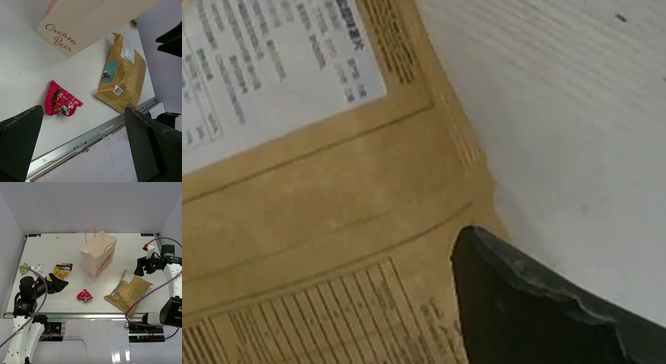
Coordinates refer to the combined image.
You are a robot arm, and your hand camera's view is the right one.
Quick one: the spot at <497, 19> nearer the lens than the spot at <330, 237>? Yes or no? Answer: no
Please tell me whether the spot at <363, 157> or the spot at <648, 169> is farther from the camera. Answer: the spot at <648, 169>
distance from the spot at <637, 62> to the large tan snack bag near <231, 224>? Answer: 16.5 cm
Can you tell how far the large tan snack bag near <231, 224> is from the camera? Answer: 22.9 cm
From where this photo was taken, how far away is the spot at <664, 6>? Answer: 28.7 cm
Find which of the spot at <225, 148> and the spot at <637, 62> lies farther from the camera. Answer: the spot at <637, 62>
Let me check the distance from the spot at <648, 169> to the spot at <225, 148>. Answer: 16.4 cm
